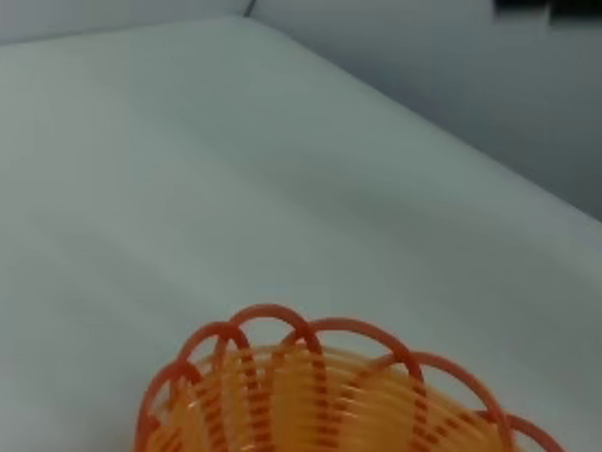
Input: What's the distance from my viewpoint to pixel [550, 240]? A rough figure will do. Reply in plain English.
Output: I'd estimate 73 centimetres.
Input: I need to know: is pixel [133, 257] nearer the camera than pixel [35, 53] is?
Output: yes
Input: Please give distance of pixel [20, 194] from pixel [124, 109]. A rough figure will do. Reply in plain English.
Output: Close to 13 centimetres.
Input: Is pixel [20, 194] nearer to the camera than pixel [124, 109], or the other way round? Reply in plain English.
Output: Pixel [20, 194], it seems.
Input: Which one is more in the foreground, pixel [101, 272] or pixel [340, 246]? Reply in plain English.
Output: pixel [101, 272]
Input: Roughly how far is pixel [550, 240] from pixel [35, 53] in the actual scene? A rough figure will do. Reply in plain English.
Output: Estimated: 29 centimetres.
